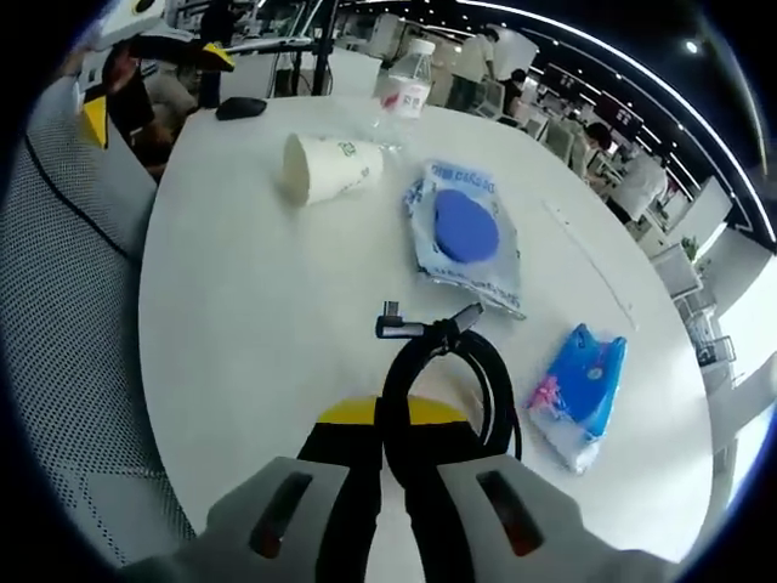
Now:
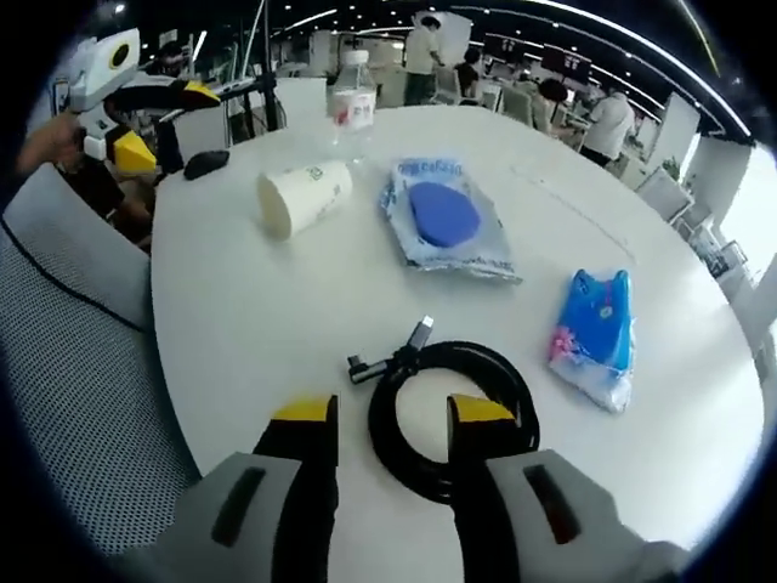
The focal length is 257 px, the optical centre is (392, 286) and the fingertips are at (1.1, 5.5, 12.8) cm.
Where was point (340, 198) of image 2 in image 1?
[366, 181]
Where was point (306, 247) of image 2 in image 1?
[320, 220]
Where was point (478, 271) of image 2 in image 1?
[486, 297]
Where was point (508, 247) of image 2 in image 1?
[519, 280]
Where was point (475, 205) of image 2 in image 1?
[498, 228]
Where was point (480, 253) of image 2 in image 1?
[491, 278]
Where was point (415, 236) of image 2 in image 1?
[432, 242]
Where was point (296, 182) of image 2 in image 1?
[326, 152]
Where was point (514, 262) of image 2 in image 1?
[521, 298]
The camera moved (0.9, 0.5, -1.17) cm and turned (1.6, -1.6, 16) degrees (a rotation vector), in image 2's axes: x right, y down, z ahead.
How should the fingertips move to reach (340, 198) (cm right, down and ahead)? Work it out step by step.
In image 1: (366, 181)
Lens distortion: small
With the camera's turn undone = (366, 181) rotated by (-1.6, 1.6, -16) degrees = (347, 200)
Parallax in x = 347 - 340 = 7 px, too small to triangulate
Estimated depth: about 24.7 cm
Right of the camera: about -5.3 cm
Down from the camera: about -9.0 cm
Offset = (right, down, depth) - fingertips = (-5.3, -9.0, 24.7) - (1.1, 5.5, 12.8) = (-6.4, -14.5, 11.9) cm
Would the fingertips close on that exact spot? no
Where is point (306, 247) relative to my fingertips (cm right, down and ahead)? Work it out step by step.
In image 1: (320, 220)
Lens distortion: small
With the camera's turn undone = (320, 220) rotated by (-1.6, 1.6, -16) degrees = (314, 249)
Parallax in x = 314 - 306 = 8 px, too small to triangulate
Estimated depth: about 23.3 cm
Right of the camera: about -8.2 cm
Down from the camera: about -3.8 cm
Offset = (right, down, depth) - fingertips = (-8.2, -3.8, 23.3) - (1.1, 5.5, 12.8) = (-9.3, -9.3, 10.5) cm
Would the fingertips close on that exact spot? no
